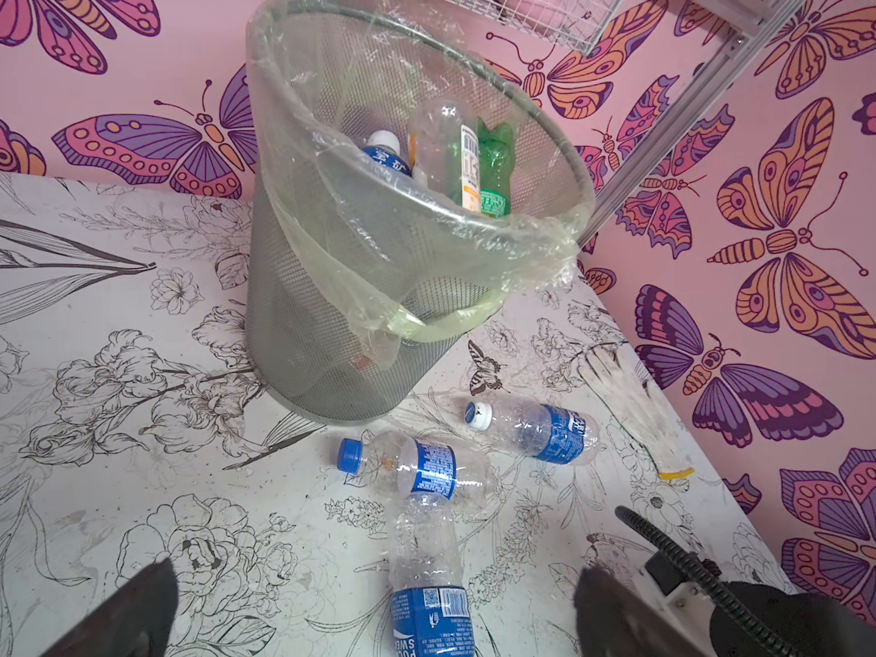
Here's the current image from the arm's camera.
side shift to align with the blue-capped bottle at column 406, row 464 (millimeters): right: 28
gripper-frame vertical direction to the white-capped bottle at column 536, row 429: down
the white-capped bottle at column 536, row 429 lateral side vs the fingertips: right
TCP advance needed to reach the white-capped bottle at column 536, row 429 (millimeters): 337
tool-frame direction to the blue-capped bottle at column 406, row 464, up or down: down
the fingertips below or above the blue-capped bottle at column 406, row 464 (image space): below
